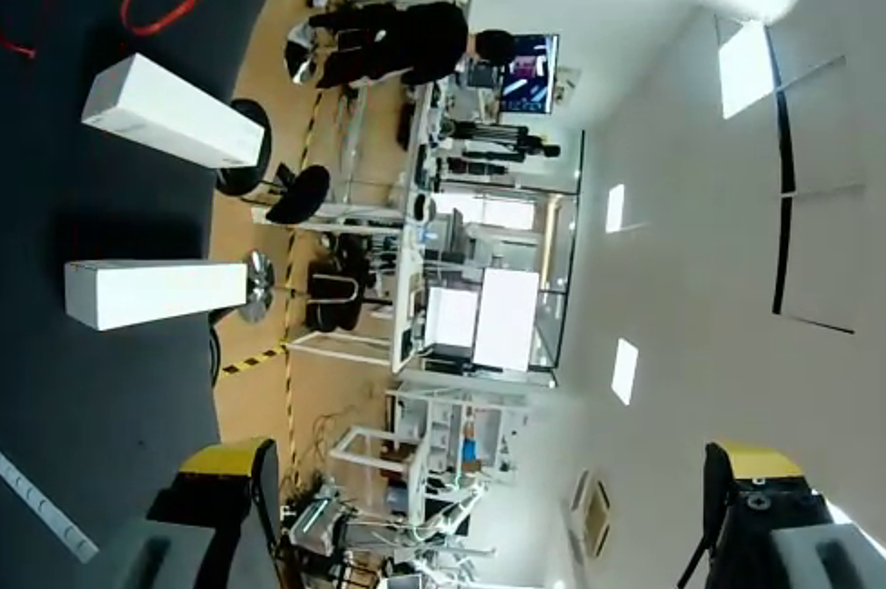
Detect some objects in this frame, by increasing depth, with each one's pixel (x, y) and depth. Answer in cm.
1. black office chair: [304, 194]; 111.0 cm
2. black office chair: [339, 284]; 149.2 cm
3. white desk: [393, 353]; 197.5 cm
4. computer monitor: [528, 82]; 225.9 cm
5. computer monitor: [480, 74]; 227.4 cm
6. computer monitor: [503, 338]; 232.4 cm
7. computer monitor: [452, 313]; 240.7 cm

